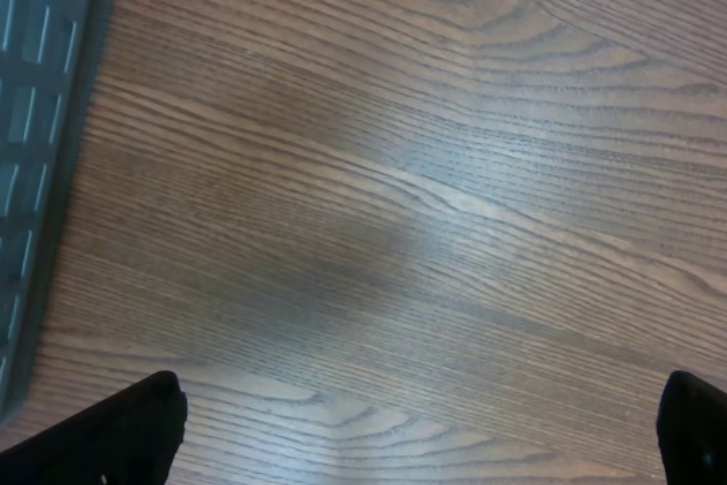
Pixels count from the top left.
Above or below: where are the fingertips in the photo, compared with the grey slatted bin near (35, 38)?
below
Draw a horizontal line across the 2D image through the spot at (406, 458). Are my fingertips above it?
yes
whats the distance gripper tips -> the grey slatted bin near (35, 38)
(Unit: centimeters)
22.2
